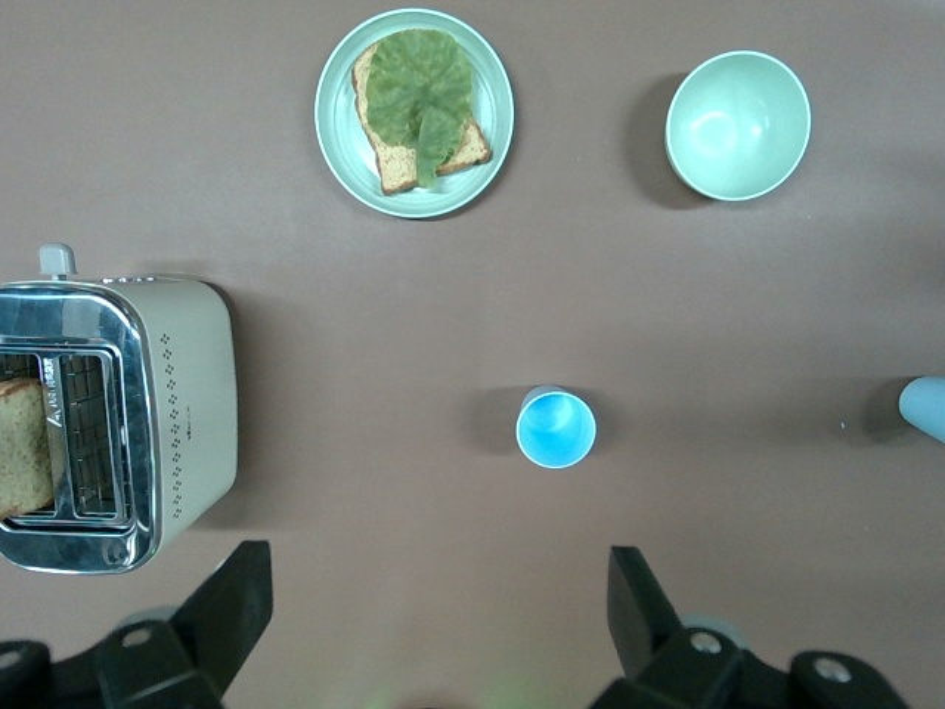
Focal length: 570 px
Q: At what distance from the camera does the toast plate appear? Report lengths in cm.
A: 56.0
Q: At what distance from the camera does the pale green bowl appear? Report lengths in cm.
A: 57.2
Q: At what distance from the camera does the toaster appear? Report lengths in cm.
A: 46.4
